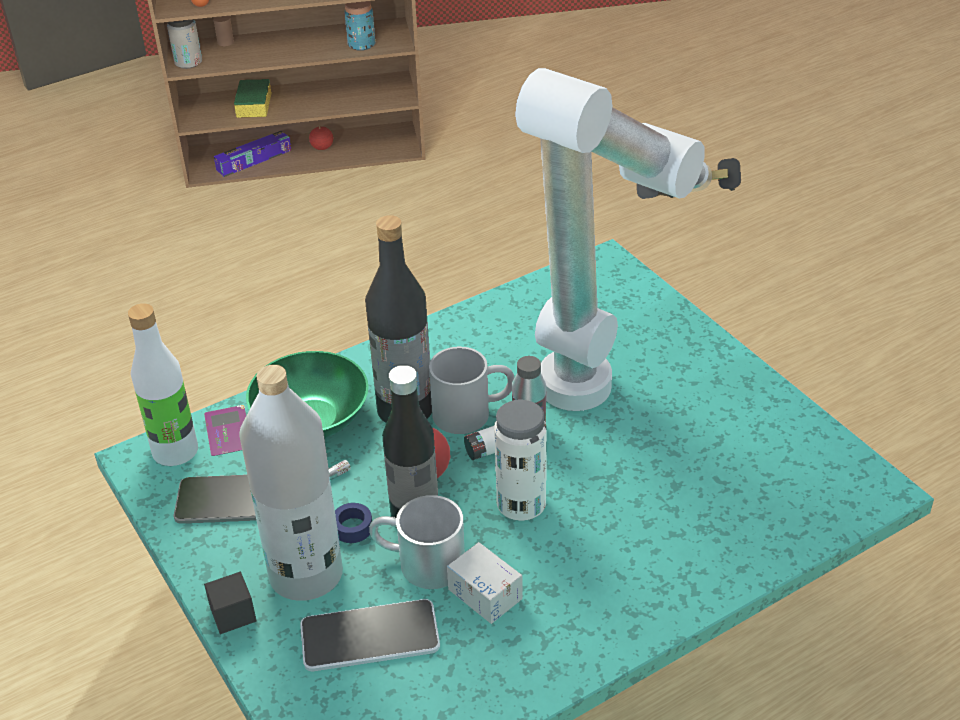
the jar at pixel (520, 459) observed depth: 1.6 m.
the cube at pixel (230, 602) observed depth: 1.5 m.
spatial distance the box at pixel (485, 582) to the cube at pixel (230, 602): 0.3 m.
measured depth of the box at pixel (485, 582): 1.5 m.
